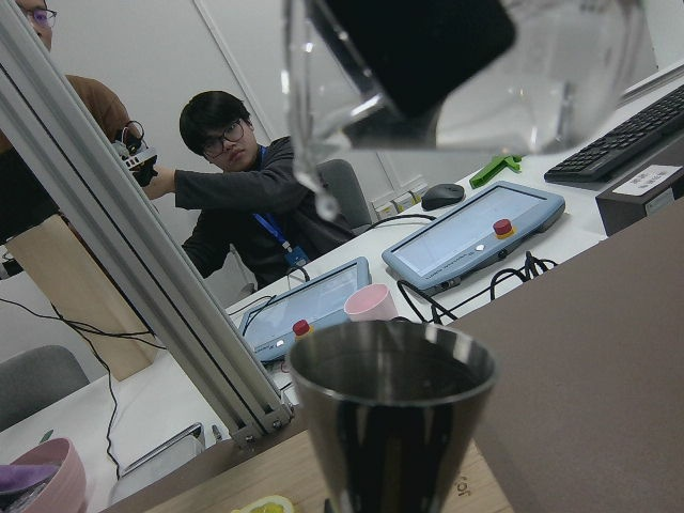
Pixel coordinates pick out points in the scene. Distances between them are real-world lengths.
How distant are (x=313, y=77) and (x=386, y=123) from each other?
0.155 feet

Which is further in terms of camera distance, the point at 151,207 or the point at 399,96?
the point at 151,207

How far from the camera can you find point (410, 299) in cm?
81.2

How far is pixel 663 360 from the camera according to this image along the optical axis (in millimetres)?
385

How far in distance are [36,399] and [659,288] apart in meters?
1.39

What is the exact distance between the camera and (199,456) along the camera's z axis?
0.56 metres

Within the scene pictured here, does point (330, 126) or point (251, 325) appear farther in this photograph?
point (251, 325)

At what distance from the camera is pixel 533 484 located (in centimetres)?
34.9

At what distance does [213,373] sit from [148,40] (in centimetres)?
200.7

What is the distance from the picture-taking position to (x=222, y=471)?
514mm

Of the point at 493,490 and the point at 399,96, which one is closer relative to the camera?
the point at 399,96

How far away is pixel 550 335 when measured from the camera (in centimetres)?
46.9

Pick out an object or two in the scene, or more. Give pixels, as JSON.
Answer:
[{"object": "clear glass", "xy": [470, 75]}]

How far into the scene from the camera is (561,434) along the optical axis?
0.37 meters

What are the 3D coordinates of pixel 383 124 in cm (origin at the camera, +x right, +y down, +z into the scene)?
(1.7, -5.7, 20.8)

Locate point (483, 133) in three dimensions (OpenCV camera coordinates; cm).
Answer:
(8.0, -7.2, 28.3)

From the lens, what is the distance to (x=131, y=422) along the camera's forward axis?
95.5cm

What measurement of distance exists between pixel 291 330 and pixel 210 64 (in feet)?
5.43
